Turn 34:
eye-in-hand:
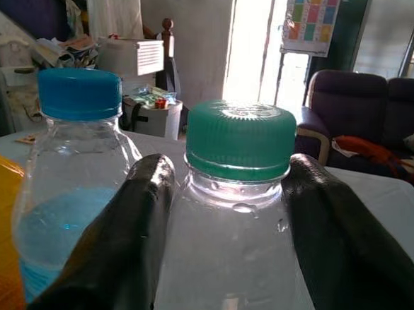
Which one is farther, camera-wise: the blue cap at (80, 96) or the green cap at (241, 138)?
the blue cap

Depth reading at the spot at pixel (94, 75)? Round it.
13 cm

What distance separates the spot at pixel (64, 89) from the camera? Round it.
12 cm

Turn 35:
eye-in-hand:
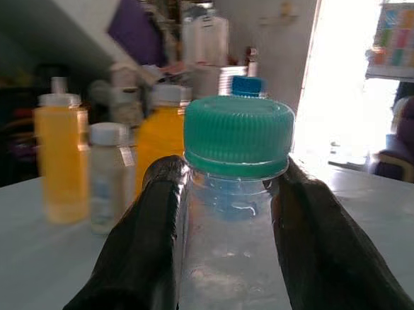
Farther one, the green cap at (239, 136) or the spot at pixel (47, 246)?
the spot at pixel (47, 246)

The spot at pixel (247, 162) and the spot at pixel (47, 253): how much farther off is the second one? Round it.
26 cm

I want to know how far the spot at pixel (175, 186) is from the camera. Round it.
8 cm

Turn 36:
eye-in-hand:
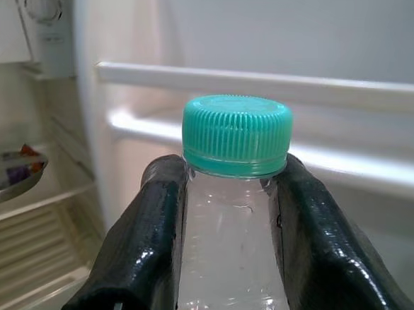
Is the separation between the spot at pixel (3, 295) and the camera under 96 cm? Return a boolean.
true

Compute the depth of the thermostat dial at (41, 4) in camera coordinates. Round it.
33 cm

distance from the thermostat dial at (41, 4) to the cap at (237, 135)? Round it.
38 cm

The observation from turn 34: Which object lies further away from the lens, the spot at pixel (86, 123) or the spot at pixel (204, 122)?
the spot at pixel (86, 123)

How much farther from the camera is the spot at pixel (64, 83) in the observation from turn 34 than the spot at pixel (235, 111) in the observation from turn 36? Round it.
5 cm

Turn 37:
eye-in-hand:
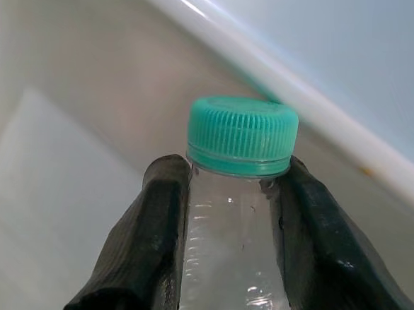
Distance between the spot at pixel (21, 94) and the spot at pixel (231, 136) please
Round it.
15 cm

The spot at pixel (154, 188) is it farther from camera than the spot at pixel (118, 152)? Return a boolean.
false

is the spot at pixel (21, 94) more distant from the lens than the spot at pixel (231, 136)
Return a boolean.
true

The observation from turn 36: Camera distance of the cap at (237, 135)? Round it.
7 cm

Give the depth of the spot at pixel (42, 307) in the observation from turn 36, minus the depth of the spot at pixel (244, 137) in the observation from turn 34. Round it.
40 cm

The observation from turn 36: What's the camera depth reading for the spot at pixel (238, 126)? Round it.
7 cm

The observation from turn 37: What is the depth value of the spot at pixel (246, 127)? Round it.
7 cm

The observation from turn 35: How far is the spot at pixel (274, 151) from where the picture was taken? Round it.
8 cm

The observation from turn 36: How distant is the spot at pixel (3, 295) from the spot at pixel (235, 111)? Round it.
58 cm

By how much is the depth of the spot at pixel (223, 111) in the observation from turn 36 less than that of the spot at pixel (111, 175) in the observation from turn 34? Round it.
6 cm

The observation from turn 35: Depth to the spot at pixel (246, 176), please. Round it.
8 cm

